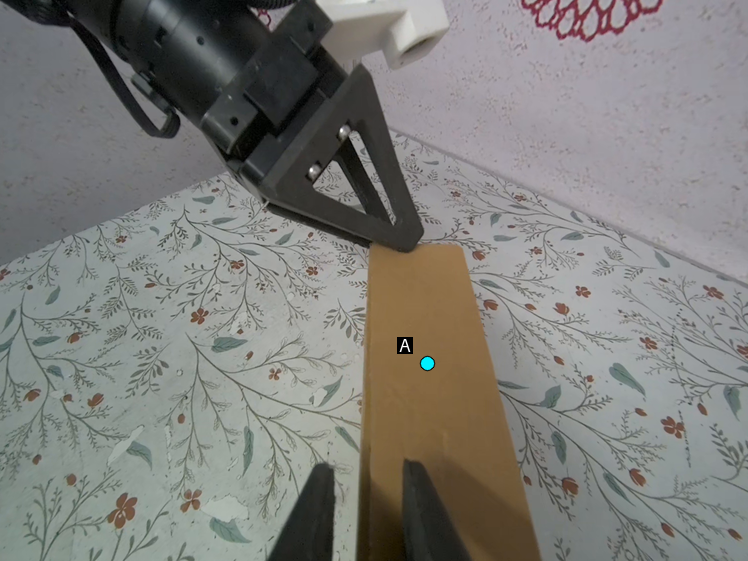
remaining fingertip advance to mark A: 0.05 metres
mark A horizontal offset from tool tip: Right 0.02 metres
